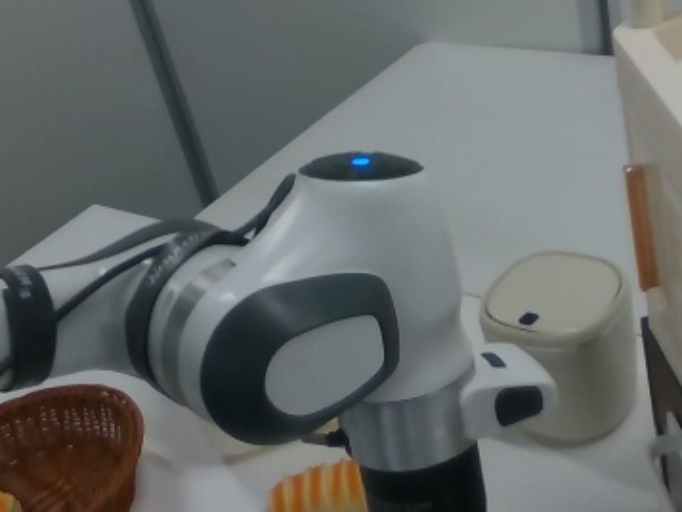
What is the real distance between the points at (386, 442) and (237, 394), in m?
0.119
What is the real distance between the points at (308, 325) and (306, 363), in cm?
2.0
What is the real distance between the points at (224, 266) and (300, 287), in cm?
4.8
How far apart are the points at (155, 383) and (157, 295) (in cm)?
5.2
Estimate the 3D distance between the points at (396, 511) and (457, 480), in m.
0.041
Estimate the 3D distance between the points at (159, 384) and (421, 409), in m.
0.146
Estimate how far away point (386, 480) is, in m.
0.687
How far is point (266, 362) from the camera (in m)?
0.574
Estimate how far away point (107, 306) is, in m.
0.654
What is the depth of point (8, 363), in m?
0.618
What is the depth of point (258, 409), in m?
0.582
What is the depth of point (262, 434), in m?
0.596
